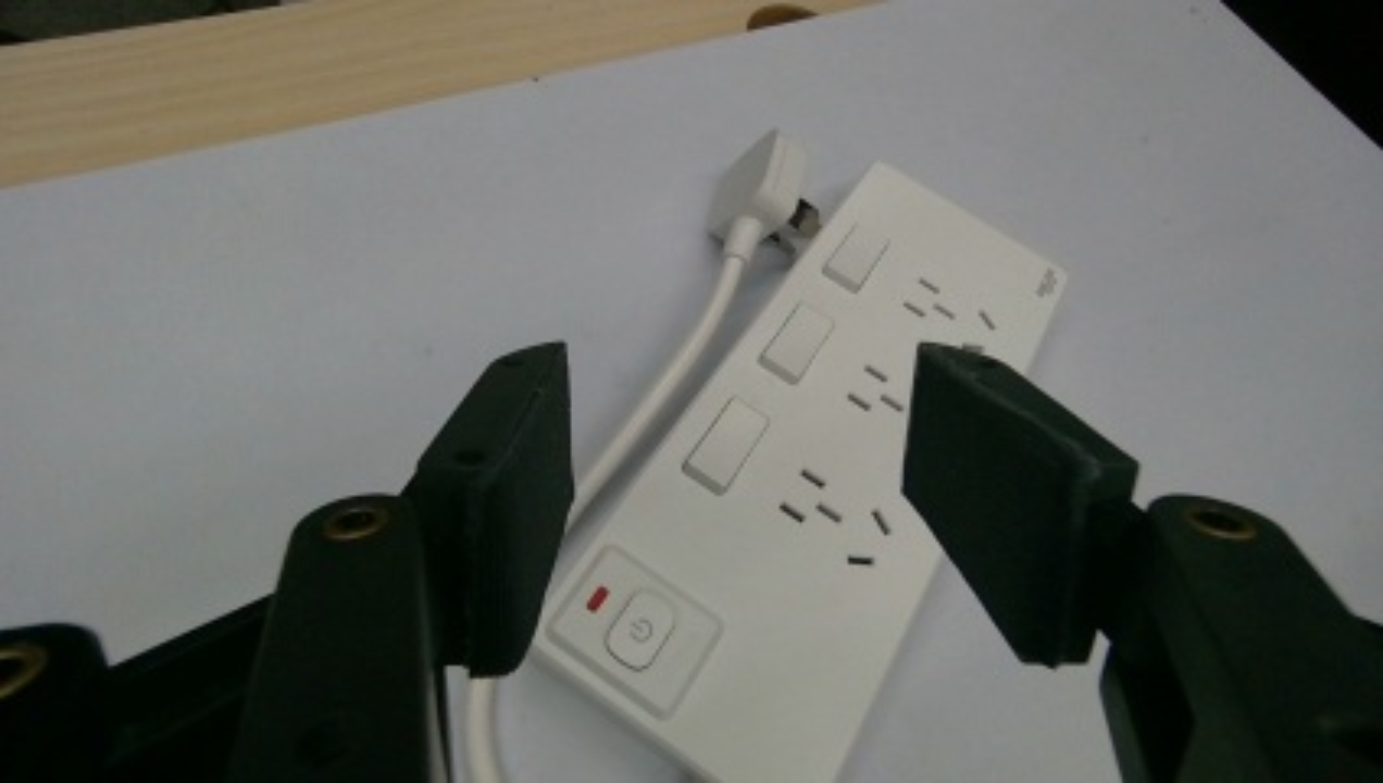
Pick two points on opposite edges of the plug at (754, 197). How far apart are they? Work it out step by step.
Real span: about 3.8 cm
Edges: (710, 215), (804, 177)
Apparent span = sqrt((804 - 710)^2 + (215 - 177)^2) = 101 px
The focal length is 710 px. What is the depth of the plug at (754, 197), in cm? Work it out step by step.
Depth = focal length * real span / apparent span = 710 * 3.8 / 101 = 26.7 cm
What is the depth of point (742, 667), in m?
0.181
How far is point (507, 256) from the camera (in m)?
0.256
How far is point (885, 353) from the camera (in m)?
0.232
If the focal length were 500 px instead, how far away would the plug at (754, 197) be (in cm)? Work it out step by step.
Depth = focal length * real span / apparent span = 500 * 3.8 / 101 = 18.8 cm
